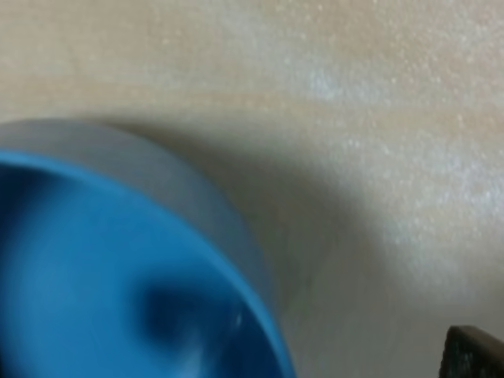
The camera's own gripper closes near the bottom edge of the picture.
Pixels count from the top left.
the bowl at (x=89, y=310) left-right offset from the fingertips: 3.5 centimeters left
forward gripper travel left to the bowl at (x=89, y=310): 4.8 centimeters
